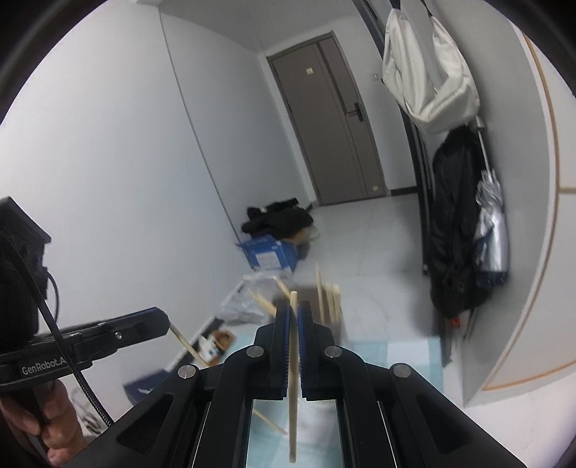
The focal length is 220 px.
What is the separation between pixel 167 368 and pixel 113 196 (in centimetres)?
84.8

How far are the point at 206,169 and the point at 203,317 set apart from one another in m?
0.869

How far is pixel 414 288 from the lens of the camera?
0.972 m

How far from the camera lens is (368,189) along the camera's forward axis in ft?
7.500

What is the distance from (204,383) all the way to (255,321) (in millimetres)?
1099

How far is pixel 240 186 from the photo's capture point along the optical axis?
1495mm

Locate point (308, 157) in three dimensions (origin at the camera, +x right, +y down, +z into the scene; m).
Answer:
(0.164, -1.036, 2.346)

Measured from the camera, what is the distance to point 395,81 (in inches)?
12.32

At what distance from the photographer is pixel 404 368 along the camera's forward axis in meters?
0.063

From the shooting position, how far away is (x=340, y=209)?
2.302 meters

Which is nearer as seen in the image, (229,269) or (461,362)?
(461,362)

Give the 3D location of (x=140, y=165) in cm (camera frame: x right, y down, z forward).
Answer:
(-74.0, -40.4, 83.2)

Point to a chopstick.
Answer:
[187,345]

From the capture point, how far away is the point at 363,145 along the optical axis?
80.80 inches

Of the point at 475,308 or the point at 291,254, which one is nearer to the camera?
the point at 475,308

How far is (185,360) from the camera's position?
3.087ft

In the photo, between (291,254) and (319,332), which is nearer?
(319,332)

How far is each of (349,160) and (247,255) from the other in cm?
152.9
